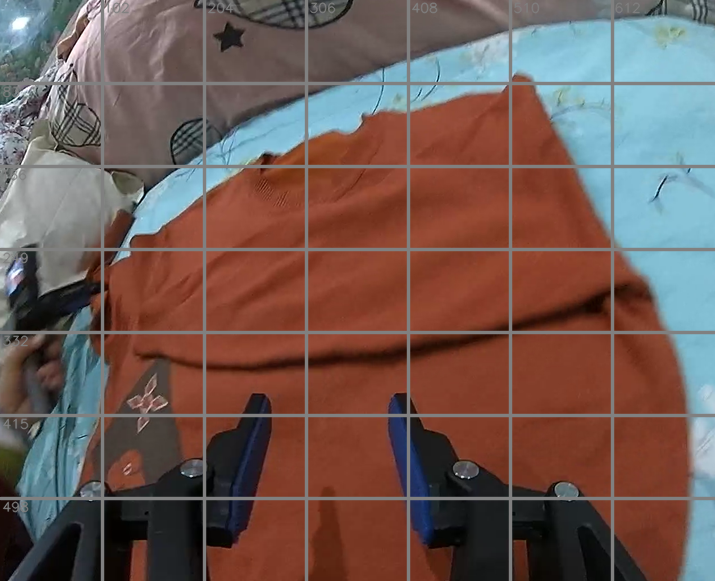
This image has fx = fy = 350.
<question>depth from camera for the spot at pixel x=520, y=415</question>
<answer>5.3 inches</answer>
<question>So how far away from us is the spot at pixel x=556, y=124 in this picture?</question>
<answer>8.7 inches</answer>
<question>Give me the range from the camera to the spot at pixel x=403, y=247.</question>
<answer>9.0 inches</answer>
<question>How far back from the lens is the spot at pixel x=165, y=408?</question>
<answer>9.7 inches</answer>
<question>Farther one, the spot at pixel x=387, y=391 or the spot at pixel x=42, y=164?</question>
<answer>the spot at pixel x=42, y=164</answer>
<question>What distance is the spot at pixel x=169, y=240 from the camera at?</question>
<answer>16.1 inches</answer>
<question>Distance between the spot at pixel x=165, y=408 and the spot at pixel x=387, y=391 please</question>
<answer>7.6 inches</answer>
